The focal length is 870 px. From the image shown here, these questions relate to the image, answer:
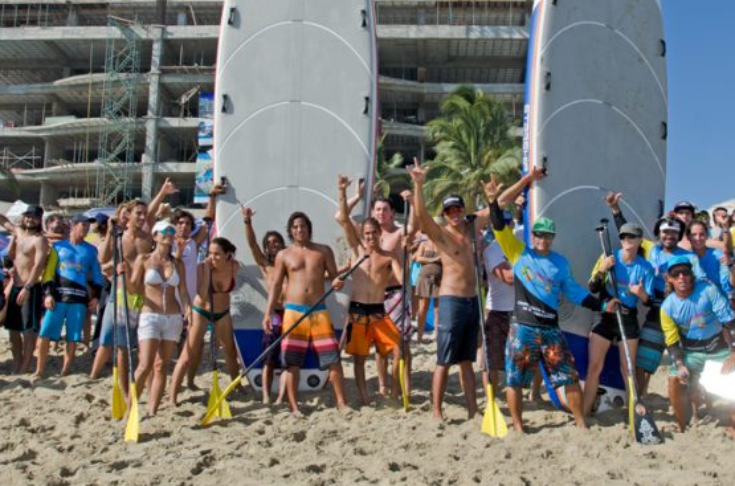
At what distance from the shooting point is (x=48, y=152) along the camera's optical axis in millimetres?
39581

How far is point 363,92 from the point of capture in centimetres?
719

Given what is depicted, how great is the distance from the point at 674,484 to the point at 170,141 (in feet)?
120

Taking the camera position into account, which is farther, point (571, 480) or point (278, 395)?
point (278, 395)

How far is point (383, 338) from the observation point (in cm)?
586

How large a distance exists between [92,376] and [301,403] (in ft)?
5.64

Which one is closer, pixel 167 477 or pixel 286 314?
pixel 167 477

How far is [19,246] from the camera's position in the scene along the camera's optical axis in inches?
269

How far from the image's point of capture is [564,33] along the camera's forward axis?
6681 millimetres

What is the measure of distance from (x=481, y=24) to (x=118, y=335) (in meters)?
34.1

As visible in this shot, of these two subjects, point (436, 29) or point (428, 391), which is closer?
point (428, 391)

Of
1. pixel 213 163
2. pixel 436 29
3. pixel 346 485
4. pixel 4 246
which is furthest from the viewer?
pixel 436 29

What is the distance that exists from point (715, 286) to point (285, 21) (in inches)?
162

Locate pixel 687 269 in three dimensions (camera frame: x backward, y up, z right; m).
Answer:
(-5.00, -0.15, 1.85)

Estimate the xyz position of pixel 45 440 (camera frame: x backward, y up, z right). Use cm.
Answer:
(-515, -111, -182)

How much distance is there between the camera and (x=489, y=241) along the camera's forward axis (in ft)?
21.8

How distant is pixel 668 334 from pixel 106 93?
35.4 metres

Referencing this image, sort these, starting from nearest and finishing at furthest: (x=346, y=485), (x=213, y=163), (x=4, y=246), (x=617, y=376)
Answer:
(x=346, y=485)
(x=617, y=376)
(x=213, y=163)
(x=4, y=246)

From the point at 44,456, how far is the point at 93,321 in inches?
133

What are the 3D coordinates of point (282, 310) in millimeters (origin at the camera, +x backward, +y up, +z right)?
(-6137, -460, -582)

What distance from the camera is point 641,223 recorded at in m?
6.76

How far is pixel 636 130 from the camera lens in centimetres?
683

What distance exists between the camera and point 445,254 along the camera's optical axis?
5.48 metres
